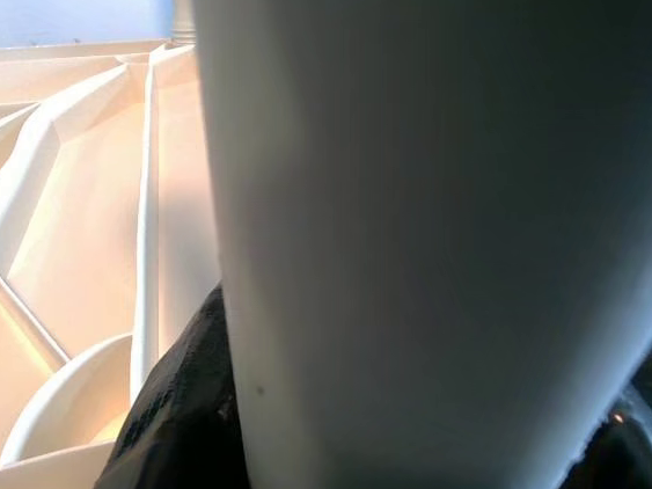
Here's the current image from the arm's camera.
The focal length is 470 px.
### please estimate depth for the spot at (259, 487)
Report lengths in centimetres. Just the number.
6.3

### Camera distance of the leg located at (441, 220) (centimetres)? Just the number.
4.7

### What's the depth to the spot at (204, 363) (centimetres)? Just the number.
6.4

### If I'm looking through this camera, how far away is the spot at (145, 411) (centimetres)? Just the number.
6.1

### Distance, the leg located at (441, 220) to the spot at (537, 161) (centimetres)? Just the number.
1.1

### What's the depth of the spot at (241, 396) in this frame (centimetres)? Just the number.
6.1

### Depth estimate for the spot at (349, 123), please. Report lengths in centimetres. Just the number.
4.5

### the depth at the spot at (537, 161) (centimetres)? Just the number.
4.4

